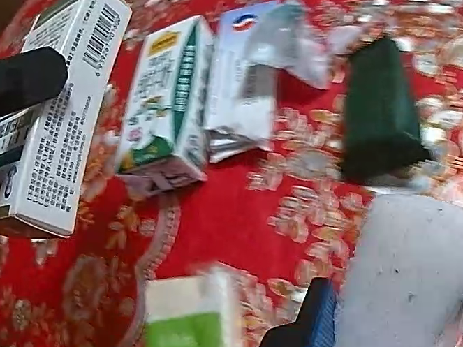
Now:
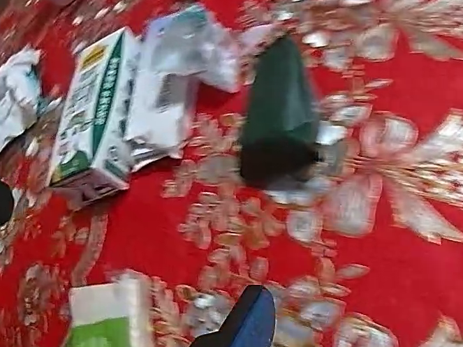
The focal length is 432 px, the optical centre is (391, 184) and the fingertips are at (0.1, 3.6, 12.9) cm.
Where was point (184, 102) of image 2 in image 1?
[273, 95]
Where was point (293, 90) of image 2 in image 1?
[400, 91]
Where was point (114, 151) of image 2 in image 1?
[193, 140]
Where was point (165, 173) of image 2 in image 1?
[249, 165]
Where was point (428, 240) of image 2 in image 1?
out of view
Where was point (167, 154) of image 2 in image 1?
[255, 146]
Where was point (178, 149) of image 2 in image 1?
[268, 142]
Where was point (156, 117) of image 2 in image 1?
[242, 108]
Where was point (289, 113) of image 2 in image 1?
[399, 113]
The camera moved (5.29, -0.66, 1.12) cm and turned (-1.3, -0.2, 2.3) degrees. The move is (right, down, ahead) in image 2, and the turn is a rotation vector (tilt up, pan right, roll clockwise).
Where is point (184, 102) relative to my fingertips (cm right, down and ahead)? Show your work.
Match in image 1: (273, 95)
Lens distortion: too large to triangulate
Depth ≈ 23.5 cm
Right of the camera ≈ -12.4 cm
Down from the camera ≈ -4.9 cm
From the fingertips = (right, down, depth) − fingertips = (-12.4, -4.9, 23.5) − (0.1, 3.6, 12.9) = (-12.5, -8.5, 10.6) cm
Is that point where the fingertips would close? no
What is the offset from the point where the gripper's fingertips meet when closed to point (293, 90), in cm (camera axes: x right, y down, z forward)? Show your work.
Match in image 1: (400, 91)
Lens distortion: small
With the camera's turn undone = (400, 91) rotated by (1.3, 0.2, -2.3) degrees = (398, 80)
Disparity in x = 398 − 293 = 105 px
Pixels from centre = 398 − 391 = 7 px
Depth = (focal length × move right − pixels from centre × move ahead) / disparity = (432 × 5.29 − 7 × 1.12) / 105 = (2285.28 − 7.84) / 105 = 2277.44 / 105 = 21.7 cm
Right of the camera ≈ -5.1 cm
Down from the camera ≈ -4.9 cm
From the fingertips = (right, down, depth) − fingertips = (-5.1, -4.9, 21.7) − (0.1, 3.6, 12.9) = (-5.2, -8.5, 8.8) cm
Is that point where the fingertips would close? no
